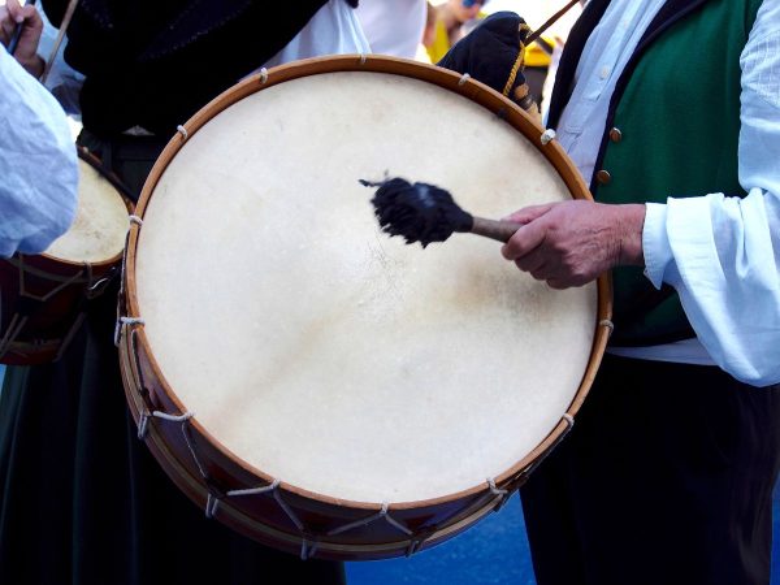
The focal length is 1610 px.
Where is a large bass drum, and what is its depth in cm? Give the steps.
Position in the image: (350, 310)
Edge pixels: (330, 60), (365, 555)
Span in the image = sqrt((365 - 330)**2 + (555 - 60)**2) = 496 px
Actual span ~ 52.3 cm
Depth = focal length * actual span / span in the image = 1610 * 52.3 / 496 = 169.8 cm
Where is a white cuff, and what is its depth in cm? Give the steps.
Position in the image: (655, 243)
Edge pixels: (654, 203), (657, 287)
Span in the image = sqrt((657 - 654)**2 + (287 - 203)**2) = 84 px
Actual span ~ 8.7 cm
Depth = focal length * actual span / span in the image = 1610 * 8.7 / 84 = 166.7 cm
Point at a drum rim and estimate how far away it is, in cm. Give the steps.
Position in the image: (442, 82)
Edge pixels: (216, 98), (575, 410)
Span in the image = sqrt((575 - 216)**2 + (410 - 98)**2) = 476 px
Actual span ~ 51.4 cm
Depth = focal length * actual span / span in the image = 1610 * 51.4 / 476 = 173.9 cm
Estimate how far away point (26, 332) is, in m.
2.03
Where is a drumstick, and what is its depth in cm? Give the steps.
Position in the image: (428, 213)
Edge pixels: (360, 182), (514, 233)
Span in the image = sqrt((514 - 360)**2 + (233 - 182)**2) = 162 px
Actual span ~ 16.0 cm
Depth = focal length * actual span / span in the image = 1610 * 16.0 / 162 = 159.0 cm
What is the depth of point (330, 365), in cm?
167.0
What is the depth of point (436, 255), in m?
1.72
